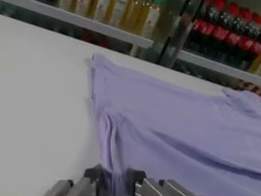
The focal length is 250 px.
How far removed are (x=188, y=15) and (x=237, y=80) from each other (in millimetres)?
716

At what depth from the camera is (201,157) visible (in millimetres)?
329

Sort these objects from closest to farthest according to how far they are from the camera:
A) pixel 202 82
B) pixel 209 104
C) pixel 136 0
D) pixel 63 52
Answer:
pixel 63 52, pixel 209 104, pixel 202 82, pixel 136 0

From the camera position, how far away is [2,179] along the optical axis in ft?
0.587

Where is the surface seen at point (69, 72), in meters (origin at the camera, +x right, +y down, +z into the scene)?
(-0.094, -0.038, 0.369)

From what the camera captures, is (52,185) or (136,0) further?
(136,0)

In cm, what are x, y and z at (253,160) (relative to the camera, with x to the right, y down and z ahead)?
(17.2, 8.9, 36.3)

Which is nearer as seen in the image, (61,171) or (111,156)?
(61,171)

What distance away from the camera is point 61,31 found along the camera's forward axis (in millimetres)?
1125

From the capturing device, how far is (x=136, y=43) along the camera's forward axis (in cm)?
110.6

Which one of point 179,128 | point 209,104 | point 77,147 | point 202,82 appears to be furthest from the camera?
point 202,82

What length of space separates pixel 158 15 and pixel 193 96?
666 millimetres

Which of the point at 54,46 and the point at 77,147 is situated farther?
the point at 54,46

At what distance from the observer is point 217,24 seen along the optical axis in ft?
3.743

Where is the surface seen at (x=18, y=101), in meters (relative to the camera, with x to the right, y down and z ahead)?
(-0.128, 0.003, 0.265)

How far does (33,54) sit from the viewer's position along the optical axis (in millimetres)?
368

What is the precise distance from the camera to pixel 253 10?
58.73 inches

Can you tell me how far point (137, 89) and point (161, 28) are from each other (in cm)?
70.6

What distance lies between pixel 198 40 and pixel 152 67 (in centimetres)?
69.8

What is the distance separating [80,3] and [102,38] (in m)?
0.236

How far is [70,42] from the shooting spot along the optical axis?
1.528 feet

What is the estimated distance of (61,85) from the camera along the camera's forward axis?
1.083 ft

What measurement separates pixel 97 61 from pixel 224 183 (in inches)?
10.60
